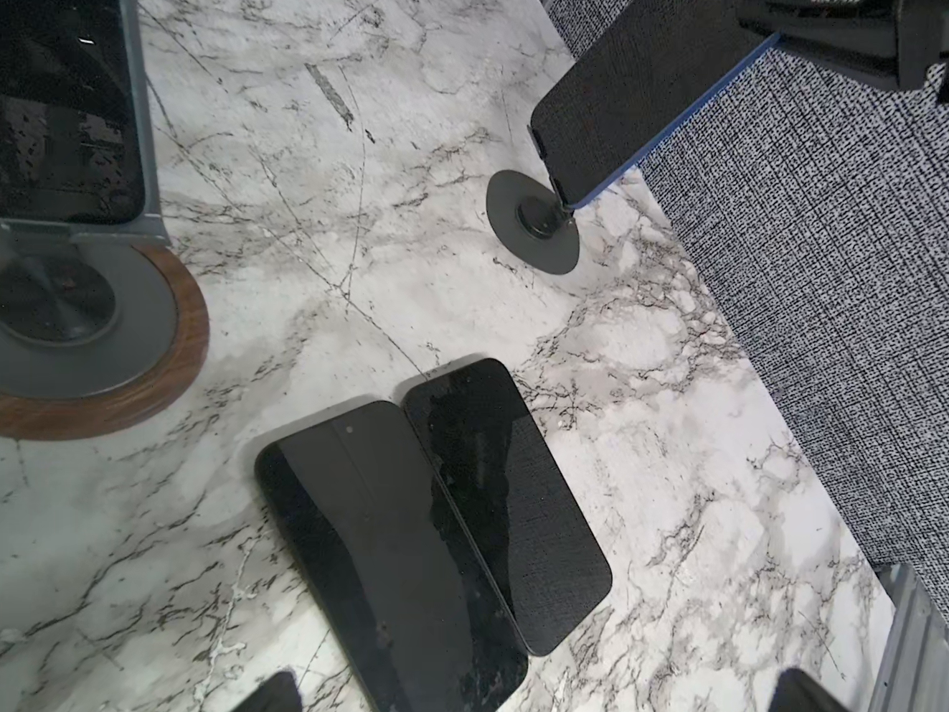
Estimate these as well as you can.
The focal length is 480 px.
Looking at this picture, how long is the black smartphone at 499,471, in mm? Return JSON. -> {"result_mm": 145}
